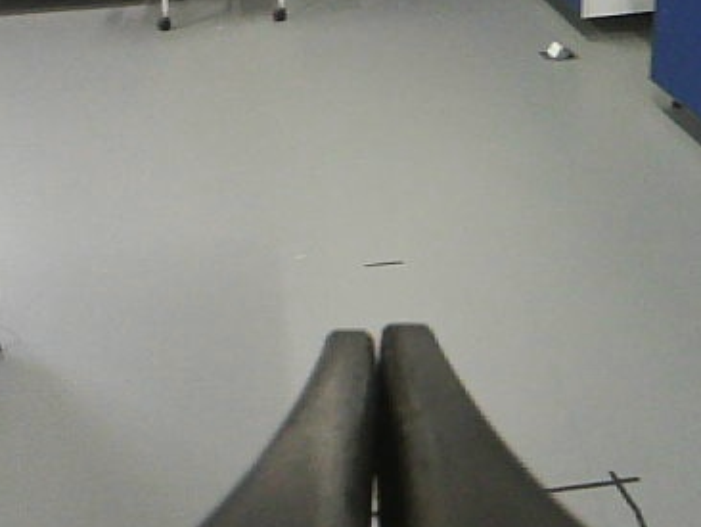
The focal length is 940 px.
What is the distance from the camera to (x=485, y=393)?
172.1cm

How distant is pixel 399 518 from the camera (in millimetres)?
92

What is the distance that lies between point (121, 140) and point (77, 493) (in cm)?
150.0

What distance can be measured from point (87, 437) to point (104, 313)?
397 millimetres

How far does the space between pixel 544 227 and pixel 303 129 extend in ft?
3.033

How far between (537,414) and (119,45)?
2650 millimetres

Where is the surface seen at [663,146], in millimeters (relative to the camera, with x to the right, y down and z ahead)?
(860, -320, 2554)

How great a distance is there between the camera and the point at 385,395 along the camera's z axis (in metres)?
0.099

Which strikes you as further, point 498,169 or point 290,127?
point 290,127

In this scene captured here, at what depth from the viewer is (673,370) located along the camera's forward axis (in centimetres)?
173.7

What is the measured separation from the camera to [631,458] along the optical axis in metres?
1.558

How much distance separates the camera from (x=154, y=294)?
6.834 feet

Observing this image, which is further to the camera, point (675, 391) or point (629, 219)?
point (629, 219)

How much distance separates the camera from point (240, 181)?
2556 millimetres

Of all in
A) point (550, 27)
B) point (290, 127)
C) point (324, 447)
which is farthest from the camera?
point (550, 27)

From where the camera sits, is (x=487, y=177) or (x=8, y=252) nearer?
(x=8, y=252)

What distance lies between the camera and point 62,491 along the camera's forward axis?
158.7 cm

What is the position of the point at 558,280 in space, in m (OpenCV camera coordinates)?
(0.443, 0.036, 2.018)

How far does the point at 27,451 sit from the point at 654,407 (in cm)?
107.5

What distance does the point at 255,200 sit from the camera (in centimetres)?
244.5

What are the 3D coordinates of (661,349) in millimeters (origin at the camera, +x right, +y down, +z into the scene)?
(586, 161, 1795)

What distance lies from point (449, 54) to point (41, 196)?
5.066ft

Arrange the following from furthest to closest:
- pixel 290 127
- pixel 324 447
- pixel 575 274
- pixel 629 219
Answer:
pixel 290 127, pixel 629 219, pixel 575 274, pixel 324 447
